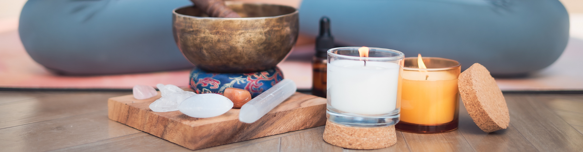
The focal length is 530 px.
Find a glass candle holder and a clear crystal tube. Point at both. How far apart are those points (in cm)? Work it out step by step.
Glass candle holder: at (364, 86), depth ≈ 48.0 cm
Clear crystal tube: at (267, 101), depth ≈ 54.0 cm
Gap across the image ≈ 9.1 cm
Depth gap = 54.0 − 48.0 = 6.0 cm
Straight-line distance = √(gap across the image² + depth gap²) = √(9.1² + 6.0²) = 10.9 cm
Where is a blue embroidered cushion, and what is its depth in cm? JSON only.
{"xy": [234, 81], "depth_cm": 59.6}
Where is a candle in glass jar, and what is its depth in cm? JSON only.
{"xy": [429, 95], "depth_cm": 53.4}
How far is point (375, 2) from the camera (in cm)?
84.1
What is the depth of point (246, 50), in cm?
57.2
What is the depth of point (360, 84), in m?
0.480
